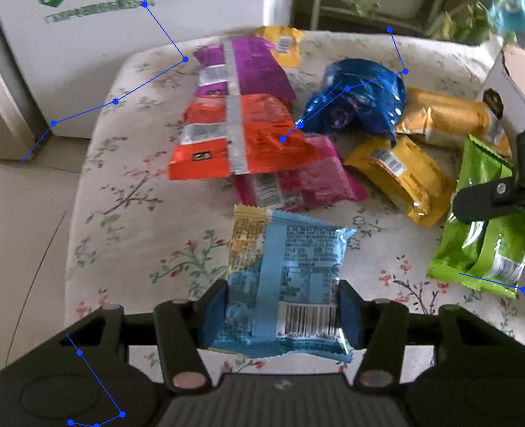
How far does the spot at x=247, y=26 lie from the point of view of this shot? Around 14.3 in.
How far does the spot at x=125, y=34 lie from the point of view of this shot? That's 15.3 in.
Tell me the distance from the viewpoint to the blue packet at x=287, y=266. I'd estimate 5.3 in.
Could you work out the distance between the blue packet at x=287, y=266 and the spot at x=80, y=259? It comes to 6.0 in.
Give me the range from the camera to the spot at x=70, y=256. 7.9 in, roughly.
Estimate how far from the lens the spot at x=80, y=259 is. The camera is 7.8 in from the spot at x=80, y=259.
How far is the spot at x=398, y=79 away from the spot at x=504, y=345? Roughly 9.4 in.
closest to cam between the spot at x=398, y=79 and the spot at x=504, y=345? the spot at x=504, y=345
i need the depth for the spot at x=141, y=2 13.4 in.
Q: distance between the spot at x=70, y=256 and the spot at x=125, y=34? roughly 14.1 in
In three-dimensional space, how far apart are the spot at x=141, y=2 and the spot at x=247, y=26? Estimated: 6.1 in.
